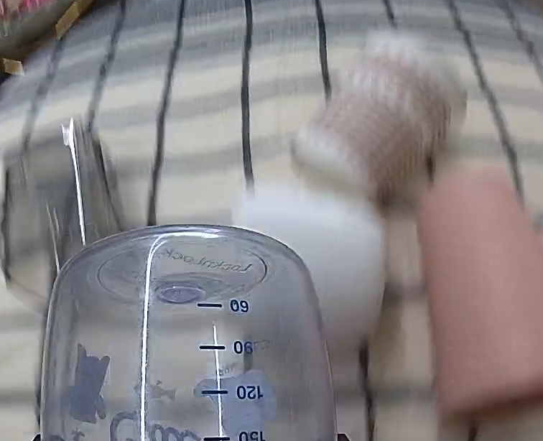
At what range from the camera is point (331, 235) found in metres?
0.174

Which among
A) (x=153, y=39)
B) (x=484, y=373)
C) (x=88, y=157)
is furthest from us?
(x=153, y=39)

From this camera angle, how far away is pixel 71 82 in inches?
13.63

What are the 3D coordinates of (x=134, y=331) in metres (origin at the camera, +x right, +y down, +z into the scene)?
(-0.027, 0.022, 0.082)

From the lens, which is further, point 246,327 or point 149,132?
point 149,132

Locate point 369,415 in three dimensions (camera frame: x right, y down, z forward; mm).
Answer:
(49, 88, 189)

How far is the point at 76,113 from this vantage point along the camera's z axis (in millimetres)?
322

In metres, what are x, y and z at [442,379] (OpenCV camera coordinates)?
(0.072, 0.060, 0.163)

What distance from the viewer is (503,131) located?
27.2 cm

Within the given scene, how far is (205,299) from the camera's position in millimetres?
88

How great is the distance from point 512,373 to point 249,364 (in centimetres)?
10.7

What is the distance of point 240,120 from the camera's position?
29.3cm

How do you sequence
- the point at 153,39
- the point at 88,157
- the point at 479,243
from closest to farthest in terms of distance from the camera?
the point at 479,243 < the point at 88,157 < the point at 153,39

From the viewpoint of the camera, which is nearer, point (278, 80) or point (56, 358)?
point (56, 358)

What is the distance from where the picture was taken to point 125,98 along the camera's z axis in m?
0.321

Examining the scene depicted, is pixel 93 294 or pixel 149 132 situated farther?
pixel 149 132

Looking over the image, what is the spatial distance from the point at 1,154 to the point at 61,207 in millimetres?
162

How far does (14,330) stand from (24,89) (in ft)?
0.794

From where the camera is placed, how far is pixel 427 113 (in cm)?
21.9

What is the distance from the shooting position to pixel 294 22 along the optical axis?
345mm

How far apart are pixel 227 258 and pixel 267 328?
0.058 feet

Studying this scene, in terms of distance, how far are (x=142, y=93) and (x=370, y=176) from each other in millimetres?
194

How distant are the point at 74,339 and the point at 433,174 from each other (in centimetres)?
23.0
